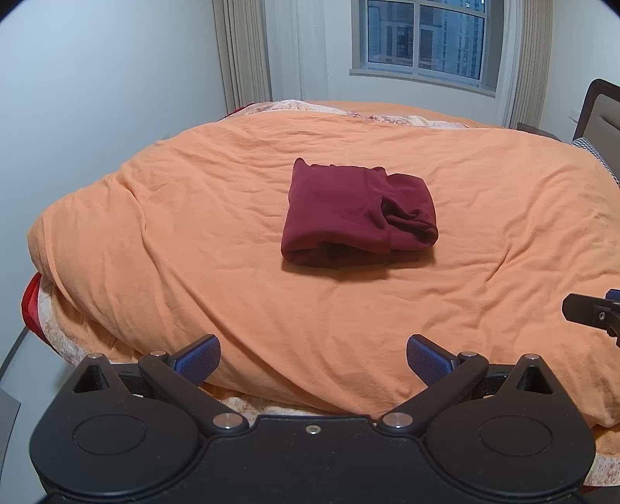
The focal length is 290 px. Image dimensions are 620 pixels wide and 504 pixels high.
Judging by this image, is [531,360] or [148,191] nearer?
[531,360]

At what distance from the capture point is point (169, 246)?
0.453m

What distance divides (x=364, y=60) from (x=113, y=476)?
3.373 metres

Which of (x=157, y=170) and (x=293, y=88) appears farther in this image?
(x=293, y=88)

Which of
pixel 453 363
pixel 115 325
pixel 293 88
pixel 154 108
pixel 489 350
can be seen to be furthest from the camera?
pixel 293 88

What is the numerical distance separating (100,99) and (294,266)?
1.758 metres

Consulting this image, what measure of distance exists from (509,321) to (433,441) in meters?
0.371

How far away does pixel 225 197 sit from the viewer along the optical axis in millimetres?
577

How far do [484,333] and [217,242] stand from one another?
422 mm

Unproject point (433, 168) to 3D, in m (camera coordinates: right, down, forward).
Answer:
(0.281, -0.247, 0.642)

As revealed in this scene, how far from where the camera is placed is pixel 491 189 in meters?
0.570

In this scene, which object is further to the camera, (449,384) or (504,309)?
(504,309)

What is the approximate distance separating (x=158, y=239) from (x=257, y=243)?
0.619 feet

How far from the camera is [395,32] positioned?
7.621 ft

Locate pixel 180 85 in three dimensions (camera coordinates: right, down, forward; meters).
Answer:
(-1.094, -1.484, 1.814)

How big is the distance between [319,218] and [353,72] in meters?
2.569

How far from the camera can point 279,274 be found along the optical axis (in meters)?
0.420

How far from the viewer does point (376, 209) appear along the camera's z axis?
0.412 metres

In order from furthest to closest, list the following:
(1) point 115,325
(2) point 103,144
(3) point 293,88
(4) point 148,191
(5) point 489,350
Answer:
(3) point 293,88
(2) point 103,144
(4) point 148,191
(1) point 115,325
(5) point 489,350

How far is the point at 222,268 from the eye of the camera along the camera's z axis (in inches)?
16.43

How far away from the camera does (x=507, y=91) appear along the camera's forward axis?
73.23 inches

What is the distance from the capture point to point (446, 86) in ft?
6.949

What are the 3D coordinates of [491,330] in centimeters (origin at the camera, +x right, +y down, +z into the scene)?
(22.5, 7.7, 32.7)
